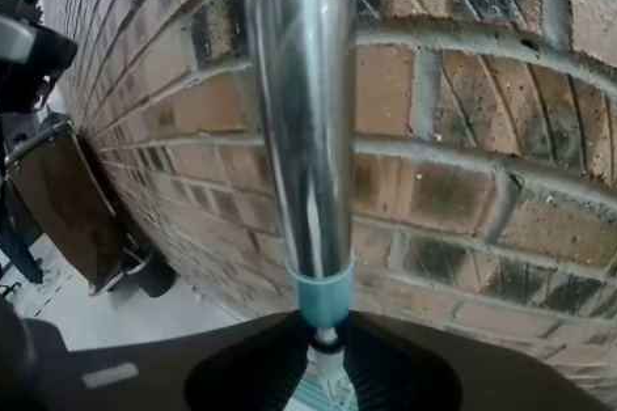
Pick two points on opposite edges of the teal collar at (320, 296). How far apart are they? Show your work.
Real size: about 2.5 cm
Endpoints: (296, 298), (350, 294)
Size in the image = sqrt((350 - 296)^2 + (298 - 294)^2) = 54 px
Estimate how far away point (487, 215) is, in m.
0.11
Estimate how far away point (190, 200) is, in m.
0.29
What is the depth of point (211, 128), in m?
0.17
